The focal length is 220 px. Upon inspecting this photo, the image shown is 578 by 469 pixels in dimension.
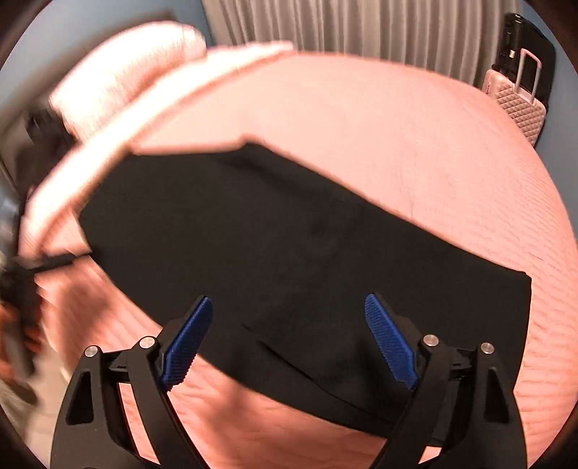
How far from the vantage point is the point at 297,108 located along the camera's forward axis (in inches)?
18.05

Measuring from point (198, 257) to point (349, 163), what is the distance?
0.822 feet

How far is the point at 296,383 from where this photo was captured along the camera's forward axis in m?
0.165

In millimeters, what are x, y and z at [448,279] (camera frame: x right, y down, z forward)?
(182, 51, 198)

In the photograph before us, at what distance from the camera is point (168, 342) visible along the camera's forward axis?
0.071 meters

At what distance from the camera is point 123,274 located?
0.797ft

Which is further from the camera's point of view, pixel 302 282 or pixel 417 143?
pixel 417 143

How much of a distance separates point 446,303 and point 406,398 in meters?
0.107

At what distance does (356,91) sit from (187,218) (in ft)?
1.851

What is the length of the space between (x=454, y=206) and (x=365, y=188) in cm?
13.7

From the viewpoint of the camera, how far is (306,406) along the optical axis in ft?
0.496

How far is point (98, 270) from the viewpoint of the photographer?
25.0 cm

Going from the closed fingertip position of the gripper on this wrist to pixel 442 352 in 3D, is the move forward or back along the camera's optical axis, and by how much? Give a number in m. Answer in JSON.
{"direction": "back", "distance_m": 0.071}

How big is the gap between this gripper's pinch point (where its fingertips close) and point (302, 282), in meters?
0.095

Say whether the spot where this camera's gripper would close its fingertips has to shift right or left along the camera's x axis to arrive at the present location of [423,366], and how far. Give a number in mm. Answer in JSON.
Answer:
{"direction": "right", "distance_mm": 48}

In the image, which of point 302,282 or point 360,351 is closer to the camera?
point 360,351

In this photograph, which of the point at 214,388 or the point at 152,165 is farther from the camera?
the point at 152,165

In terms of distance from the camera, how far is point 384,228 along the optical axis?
0.801ft

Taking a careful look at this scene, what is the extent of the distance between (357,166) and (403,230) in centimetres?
12.5

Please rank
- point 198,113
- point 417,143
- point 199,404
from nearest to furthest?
1. point 199,404
2. point 417,143
3. point 198,113

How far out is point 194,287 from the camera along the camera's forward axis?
9.01 inches

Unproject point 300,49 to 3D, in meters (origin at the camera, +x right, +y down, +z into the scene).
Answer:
(0.101, -1.405, 1.256)

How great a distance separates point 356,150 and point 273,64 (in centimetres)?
85.1

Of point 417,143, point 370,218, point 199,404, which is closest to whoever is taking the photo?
point 199,404

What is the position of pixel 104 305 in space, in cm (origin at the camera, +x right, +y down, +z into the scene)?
(-25.1, 9.9, 21.6)

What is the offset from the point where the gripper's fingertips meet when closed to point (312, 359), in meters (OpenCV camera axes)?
(0.021, 0.077, 0.047)

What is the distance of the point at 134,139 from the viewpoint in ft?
1.511
